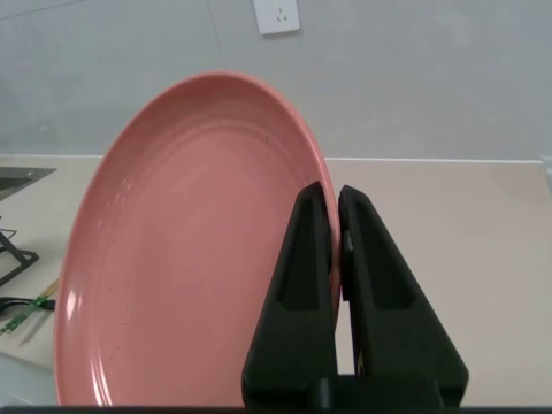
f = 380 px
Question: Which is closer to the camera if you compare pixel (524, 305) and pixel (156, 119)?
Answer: pixel (156, 119)

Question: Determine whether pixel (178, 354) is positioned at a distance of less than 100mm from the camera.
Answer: no

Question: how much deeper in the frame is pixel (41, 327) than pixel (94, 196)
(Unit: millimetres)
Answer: around 368mm

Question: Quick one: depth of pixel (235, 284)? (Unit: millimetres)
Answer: around 155mm

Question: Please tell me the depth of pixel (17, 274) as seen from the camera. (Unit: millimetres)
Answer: around 701mm

